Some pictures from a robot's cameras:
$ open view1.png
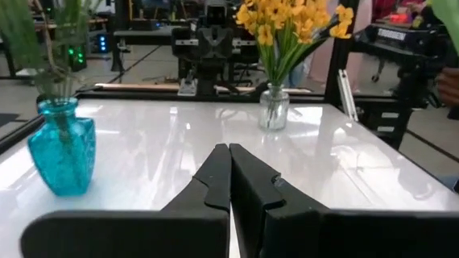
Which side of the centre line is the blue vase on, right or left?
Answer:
left
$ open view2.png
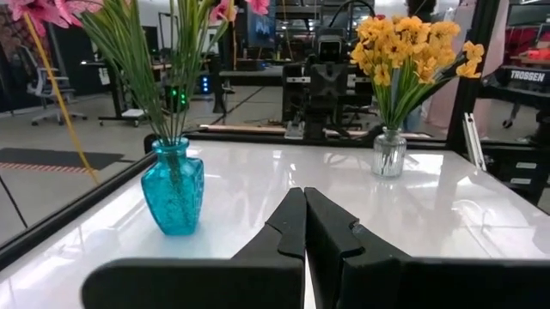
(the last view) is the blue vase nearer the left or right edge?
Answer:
left
